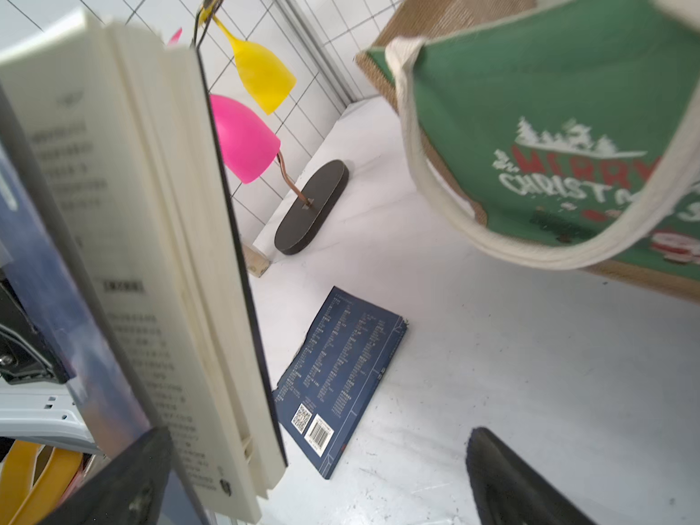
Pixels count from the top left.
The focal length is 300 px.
How far must the end effector move forward until its tips are level with the navy book?
8.5 inches
Figure out the distance from the fingertips to the bag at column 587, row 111.
7.1 inches
Left/right offset of the navy book with respect to the end effector?
0.6 inches to the right
How far does the hand have to reach forward to get level with the barcode at column 319, row 435?
6.7 inches
